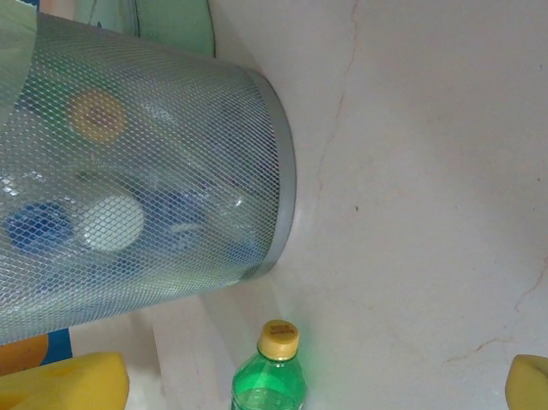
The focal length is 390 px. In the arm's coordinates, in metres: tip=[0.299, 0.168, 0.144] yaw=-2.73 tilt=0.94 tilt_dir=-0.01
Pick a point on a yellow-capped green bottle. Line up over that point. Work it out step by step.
Yellow-capped green bottle: pixel (269, 384)
Going straight down, the gripper lands at: (543, 285)
Offset right in the image ≈ -0.171 m
Offset up in the image ≈ -0.107 m
Image right, in the arm's axes = (cos(yaw), sin(yaw)) = (cos(-2.73), sin(-2.73)) = (-0.916, -0.400)
Image up, in the arm's axes = (-sin(yaw), cos(yaw)) = (0.400, -0.916)
Move = offset right * image right + offset up * image up = -0.171 * (-0.916, -0.400) + (-0.107) * (0.400, -0.916) = (0.114, 0.166) m
Target = tip + move = (0.299, 0.168) + (0.114, 0.166) = (0.413, 0.334) m
Length of the move = sqrt(0.114^2 + 0.166^2) = 0.201 m
Lined up before moving (within 0.02 m)? 0.201 >= 0.02, so no
